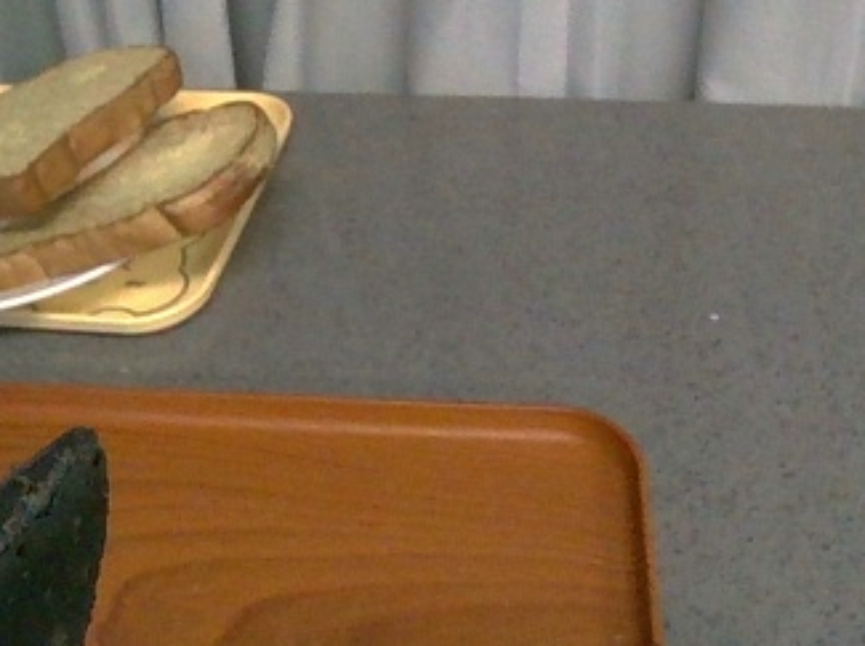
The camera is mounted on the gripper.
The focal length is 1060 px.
Q: What's the planar correction from the current tool axis to the wooden tray at (379, 612)?
A. right by 4 centimetres, then up by 23 centimetres
B. right by 4 centimetres, then down by 23 centimetres
C. left by 4 centimetres, then down by 23 centimetres
D. left by 4 centimetres, then up by 23 centimetres
A: C.
Q: Given the gripper's current pointing direction, how far ahead of the fingertips is the wooden tray at (379, 612)?
A. 33 centimetres
B. 117 centimetres
C. 17 centimetres
D. 62 centimetres
A: C.
